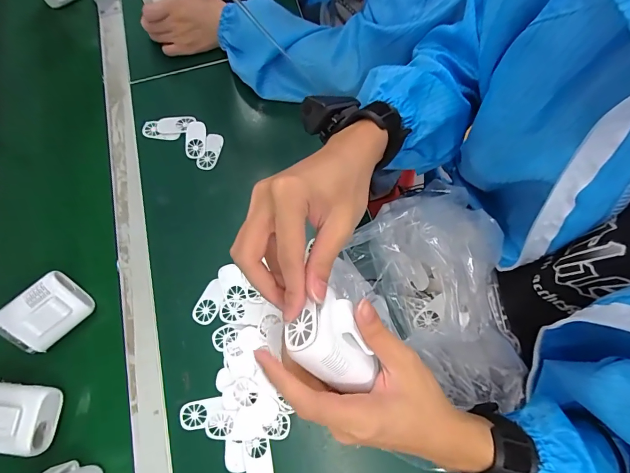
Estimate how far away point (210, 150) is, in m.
0.51
